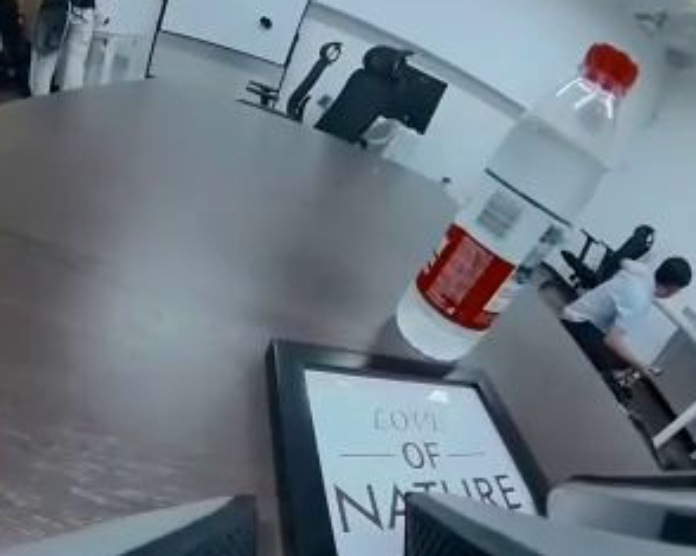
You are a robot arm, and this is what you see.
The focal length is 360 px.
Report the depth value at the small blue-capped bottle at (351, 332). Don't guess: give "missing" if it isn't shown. missing
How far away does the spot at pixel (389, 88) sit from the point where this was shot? 1.55 m.
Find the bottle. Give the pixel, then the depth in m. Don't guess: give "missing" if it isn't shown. (514, 207), 0.19 m
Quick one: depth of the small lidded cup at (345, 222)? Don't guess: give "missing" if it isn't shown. missing
